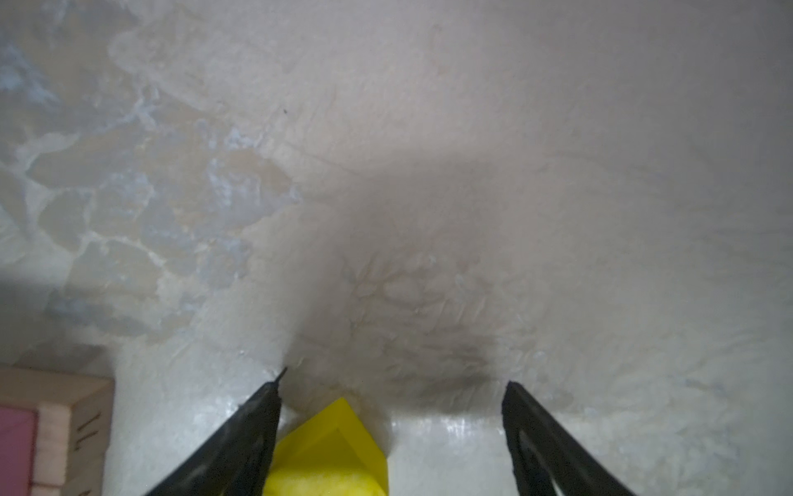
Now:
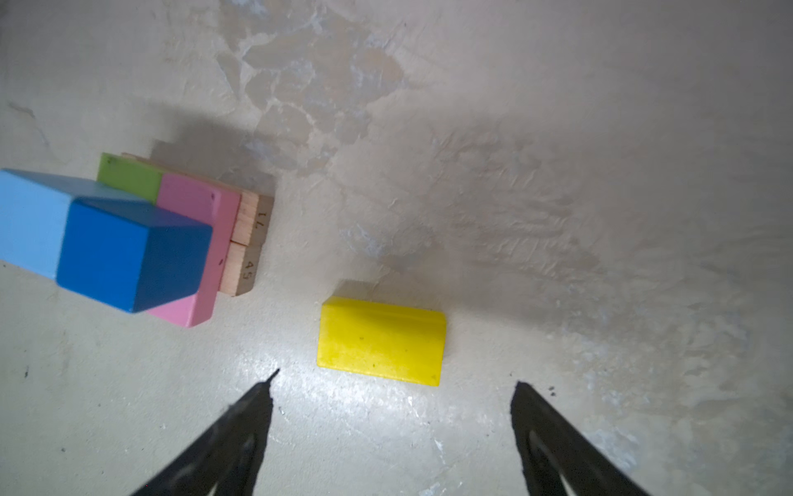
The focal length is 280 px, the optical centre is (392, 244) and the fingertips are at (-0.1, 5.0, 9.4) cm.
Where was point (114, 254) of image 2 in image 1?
out of view
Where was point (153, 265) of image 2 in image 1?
out of view
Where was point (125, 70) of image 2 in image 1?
out of view
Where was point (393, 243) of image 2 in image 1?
[308, 417]
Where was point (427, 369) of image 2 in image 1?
out of view
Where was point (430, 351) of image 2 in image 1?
out of view
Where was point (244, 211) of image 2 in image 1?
[47, 435]
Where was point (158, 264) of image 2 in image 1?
out of view
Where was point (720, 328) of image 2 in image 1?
[711, 451]
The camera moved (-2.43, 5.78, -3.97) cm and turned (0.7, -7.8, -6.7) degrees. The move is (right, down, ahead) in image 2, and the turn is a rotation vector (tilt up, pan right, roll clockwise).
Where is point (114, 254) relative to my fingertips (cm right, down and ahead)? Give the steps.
Match in image 1: out of view, so can't triangulate
Depth ≈ 9.2 cm
Right of the camera = (x - centre x) · depth / focal length = (114 - 392) · 9.2 / 280 = -9.1 cm
Down from the camera = (y - centre y) · depth / focal length = (254 - 244) · 9.2 / 280 = 0.3 cm
Offset = (right, down, depth) - fingertips = (-9.1, 0.3, 9.2) - (-0.1, 5.0, 9.4) = (-9.0, -4.7, -0.2) cm
Between the fingers? no
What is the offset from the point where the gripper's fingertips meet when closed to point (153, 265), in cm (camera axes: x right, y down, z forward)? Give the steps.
Match in image 1: out of view, so can't triangulate
Depth ≈ 9.7 cm
Right of the camera = (x - centre x) · depth / focal length = (153 - 392) · 9.7 / 280 = -8.3 cm
Down from the camera = (y - centre y) · depth / focal length = (265 - 244) · 9.7 / 280 = 0.7 cm
Offset = (right, down, depth) - fingertips = (-8.3, 0.7, 9.7) - (-0.1, 5.0, 9.4) = (-8.2, -4.3, 0.3) cm
Between the fingers? no
